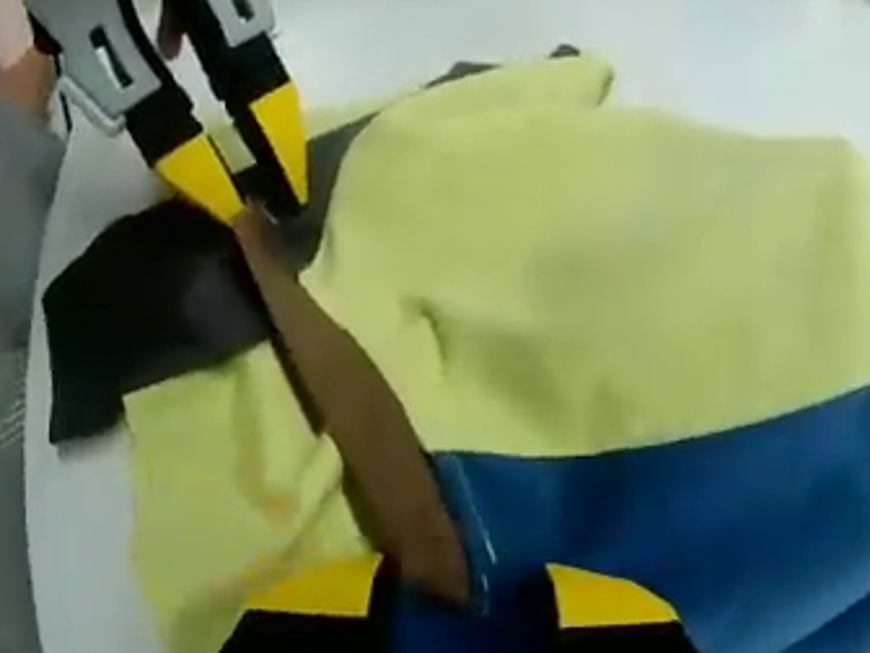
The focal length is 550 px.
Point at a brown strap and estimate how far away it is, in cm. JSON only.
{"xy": [350, 402], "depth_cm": 14.8}
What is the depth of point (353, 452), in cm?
14.0
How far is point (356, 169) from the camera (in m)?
0.199
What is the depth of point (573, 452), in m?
0.139
